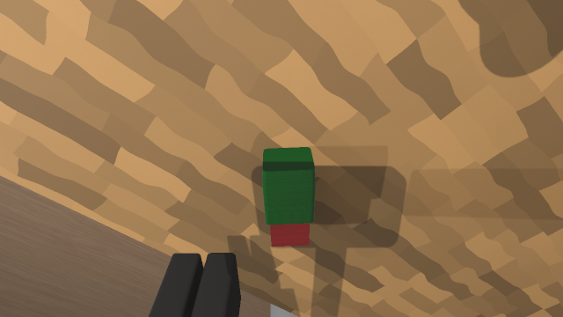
The plug located at (288, 195) — how much sideways and how much up or down to line up? Answer: 0.029 m to the right, 0.012 m up
With depth held fixed, what translation aligns the gripper with pixel (305, 43)? Answer: 0.034 m to the right, 0.068 m up
Before grasping pixel (95, 17), does the gripper need to go left? Answer: Yes
